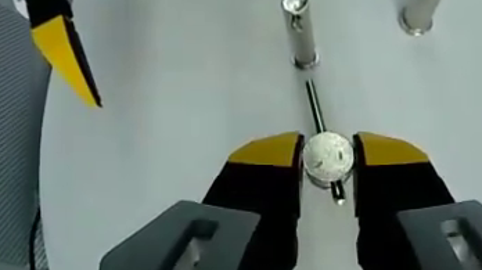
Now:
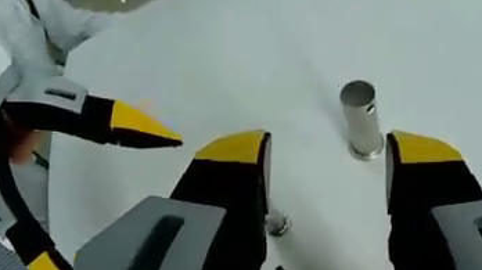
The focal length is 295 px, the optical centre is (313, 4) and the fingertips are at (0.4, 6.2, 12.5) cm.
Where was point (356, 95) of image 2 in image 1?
out of view
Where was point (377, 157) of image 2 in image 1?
[420, 36]
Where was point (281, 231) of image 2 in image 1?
[308, 67]
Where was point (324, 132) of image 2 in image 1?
out of view
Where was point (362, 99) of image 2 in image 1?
out of view
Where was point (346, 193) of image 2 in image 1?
[381, 56]
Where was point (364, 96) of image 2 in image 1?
out of view
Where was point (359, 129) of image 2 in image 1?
out of view
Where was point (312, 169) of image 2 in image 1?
[358, 22]
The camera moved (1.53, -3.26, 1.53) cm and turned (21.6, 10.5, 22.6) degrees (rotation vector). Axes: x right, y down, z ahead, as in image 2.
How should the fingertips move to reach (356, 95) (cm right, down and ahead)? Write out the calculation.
In image 1: out of view, so can't triangulate
Depth by eye ≈ 15.1 cm
Right of the camera ≈ 2.3 cm
Down from the camera ≈ 4.9 cm
From the fingertips = (right, down, depth) - fingertips = (2.3, 4.9, 15.1) - (0.4, 6.2, 12.5) = (1.9, -1.3, 2.6) cm
Between the fingers? no
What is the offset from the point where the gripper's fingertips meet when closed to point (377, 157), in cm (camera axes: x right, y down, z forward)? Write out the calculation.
In image 1: (420, 36)
Lens distortion: too large to triangulate
Depth by eye ≈ 17.9 cm
Right of the camera ≈ 4.4 cm
Down from the camera ≈ 10.5 cm
From the fingertips = (right, down, depth) - fingertips = (4.4, 10.5, 17.9) - (0.4, 6.2, 12.5) = (4.0, 4.3, 5.4) cm
Between the fingers? no
